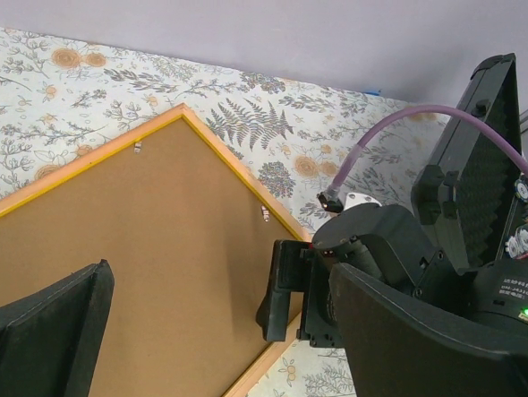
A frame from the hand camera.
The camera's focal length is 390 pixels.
> Along the approach vector, what's the offset from the TCP to the brown backing board seen at 157,211? A rough figure will do.
23 cm
> The brown backing board seen at 157,211 is on the left or the right of the end effector?
Left
